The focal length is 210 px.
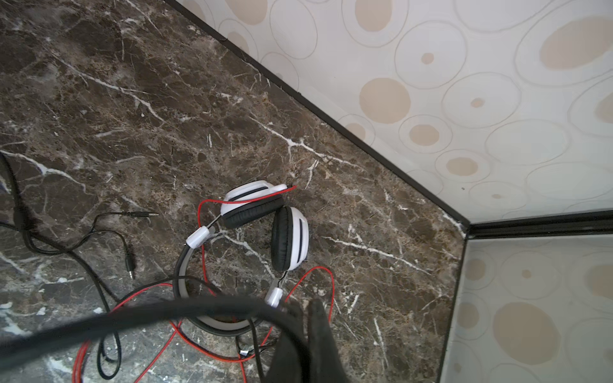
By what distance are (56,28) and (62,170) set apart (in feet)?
0.81

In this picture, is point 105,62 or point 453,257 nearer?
point 105,62

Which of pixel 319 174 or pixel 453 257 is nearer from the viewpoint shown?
pixel 319 174

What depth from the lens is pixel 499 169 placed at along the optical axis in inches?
17.12

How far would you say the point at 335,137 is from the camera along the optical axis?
50.3 cm

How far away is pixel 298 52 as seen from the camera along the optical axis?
44.9 cm

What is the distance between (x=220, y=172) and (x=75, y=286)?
0.829 ft

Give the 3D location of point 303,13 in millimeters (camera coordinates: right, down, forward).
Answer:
(-4, -291, 382)

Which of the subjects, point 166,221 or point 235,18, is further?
point 235,18

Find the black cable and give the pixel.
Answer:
(148, 313)

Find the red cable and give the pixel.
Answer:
[79,364]

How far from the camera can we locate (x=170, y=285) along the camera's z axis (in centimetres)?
34.0

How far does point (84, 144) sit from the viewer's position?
1.147ft

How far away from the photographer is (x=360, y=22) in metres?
0.35

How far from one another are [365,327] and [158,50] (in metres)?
0.65

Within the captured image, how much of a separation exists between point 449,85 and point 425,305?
419 mm

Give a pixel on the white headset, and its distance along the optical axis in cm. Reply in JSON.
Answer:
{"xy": [288, 241], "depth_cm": 31.6}

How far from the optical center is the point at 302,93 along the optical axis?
52.5 centimetres

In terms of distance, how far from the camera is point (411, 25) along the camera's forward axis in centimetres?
31.9

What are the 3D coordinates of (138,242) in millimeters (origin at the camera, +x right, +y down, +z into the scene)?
(-268, 80, 342)
